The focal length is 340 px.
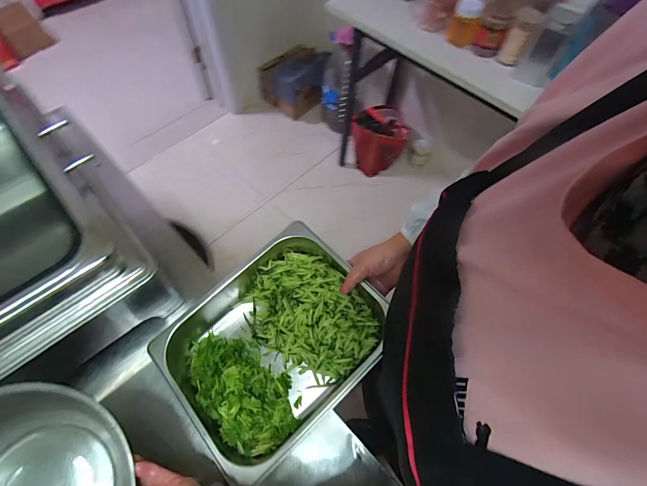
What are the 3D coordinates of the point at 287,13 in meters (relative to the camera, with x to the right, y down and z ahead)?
(-0.158, -1.004, 1.496)

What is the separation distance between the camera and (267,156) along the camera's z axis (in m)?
1.79

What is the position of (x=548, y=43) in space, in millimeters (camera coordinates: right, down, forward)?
(602, -535, 915)

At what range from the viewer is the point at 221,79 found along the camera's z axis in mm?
1825

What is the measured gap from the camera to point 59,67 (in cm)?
180.2

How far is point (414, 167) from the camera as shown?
1.75 metres

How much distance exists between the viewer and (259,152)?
179.2 cm

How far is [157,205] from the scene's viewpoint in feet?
4.88

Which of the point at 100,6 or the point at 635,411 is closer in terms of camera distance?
the point at 635,411

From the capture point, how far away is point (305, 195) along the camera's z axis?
5.544ft

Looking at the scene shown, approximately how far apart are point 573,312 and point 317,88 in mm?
1858

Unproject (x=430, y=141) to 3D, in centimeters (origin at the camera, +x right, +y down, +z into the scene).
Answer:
(54.1, -51.3, 173.5)

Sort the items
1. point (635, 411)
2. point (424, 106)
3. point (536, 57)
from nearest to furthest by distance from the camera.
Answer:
point (635, 411) < point (536, 57) < point (424, 106)

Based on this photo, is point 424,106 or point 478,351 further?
point 424,106

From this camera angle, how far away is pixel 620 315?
0.16 meters

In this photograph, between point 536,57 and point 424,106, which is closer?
point 536,57

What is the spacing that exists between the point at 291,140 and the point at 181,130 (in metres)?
0.63

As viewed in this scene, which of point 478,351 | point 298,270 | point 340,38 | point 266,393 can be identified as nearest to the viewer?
point 478,351

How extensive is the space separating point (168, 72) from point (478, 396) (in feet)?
6.58

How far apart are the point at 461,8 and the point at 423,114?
0.69 meters

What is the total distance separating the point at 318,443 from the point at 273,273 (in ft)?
0.94

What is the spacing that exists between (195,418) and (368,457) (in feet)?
0.87

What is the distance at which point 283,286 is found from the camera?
56.8 cm
